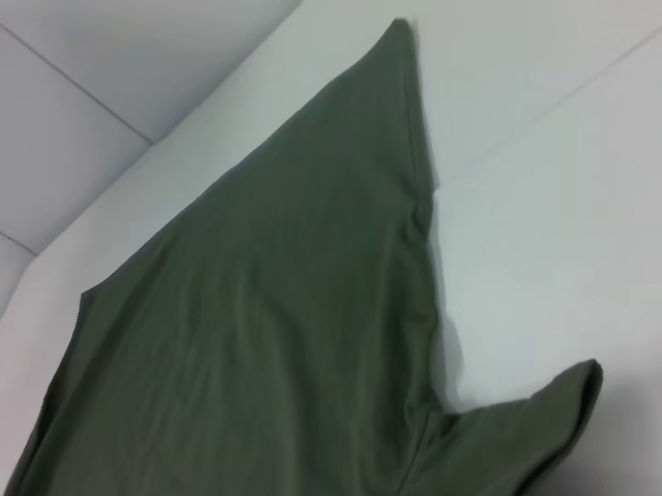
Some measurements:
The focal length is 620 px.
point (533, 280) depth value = 30.6 cm
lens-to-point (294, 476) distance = 33.7 cm
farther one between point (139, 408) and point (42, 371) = Point (42, 371)
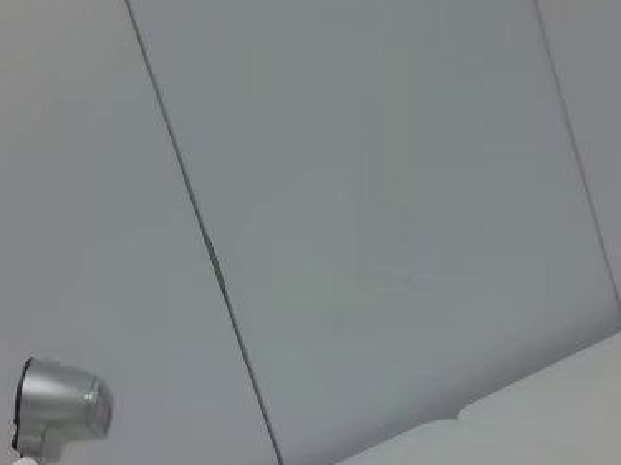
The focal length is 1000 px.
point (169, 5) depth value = 84.5 cm
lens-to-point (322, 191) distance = 90.6 cm
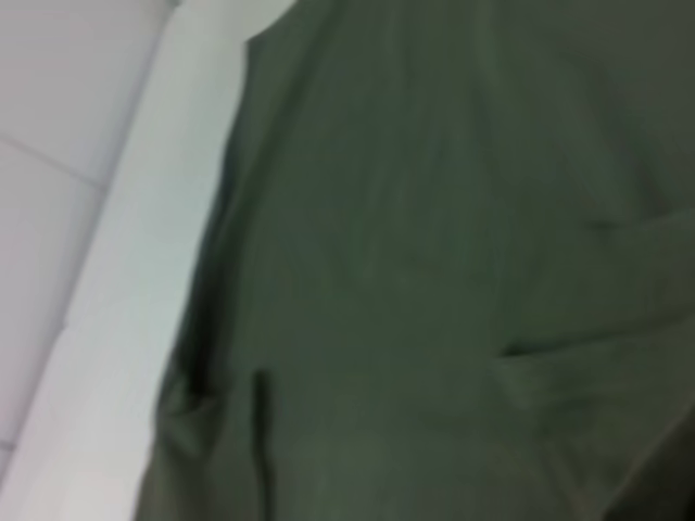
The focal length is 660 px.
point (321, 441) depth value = 35.4 cm
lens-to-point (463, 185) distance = 35.3 cm
